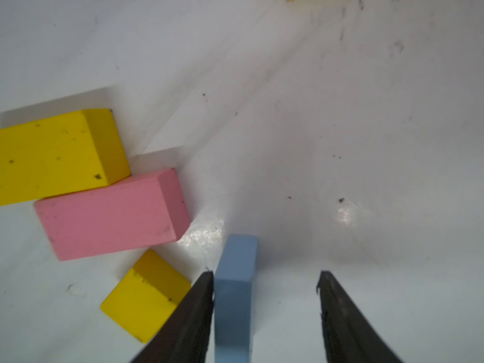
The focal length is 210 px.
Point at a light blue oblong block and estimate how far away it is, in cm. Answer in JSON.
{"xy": [235, 275], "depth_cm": 8.3}
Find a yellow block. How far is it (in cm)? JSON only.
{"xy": [59, 155], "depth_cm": 8.7}
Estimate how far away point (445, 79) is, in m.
0.09
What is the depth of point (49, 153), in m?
0.09
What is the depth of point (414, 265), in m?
0.11
